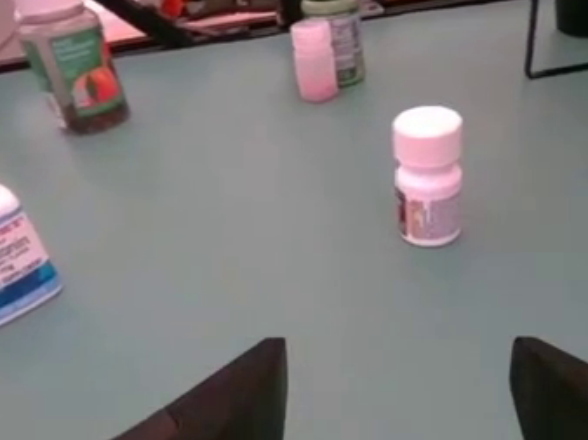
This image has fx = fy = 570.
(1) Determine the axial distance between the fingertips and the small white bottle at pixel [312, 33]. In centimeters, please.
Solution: 39.3
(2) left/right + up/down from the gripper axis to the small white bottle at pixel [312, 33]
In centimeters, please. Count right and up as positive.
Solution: [-3.7, +6.9]
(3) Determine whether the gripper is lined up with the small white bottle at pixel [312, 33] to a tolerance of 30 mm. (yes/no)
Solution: no
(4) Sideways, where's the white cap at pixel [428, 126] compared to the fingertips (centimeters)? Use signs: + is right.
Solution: +3.1
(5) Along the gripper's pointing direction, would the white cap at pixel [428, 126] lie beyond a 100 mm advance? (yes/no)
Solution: yes
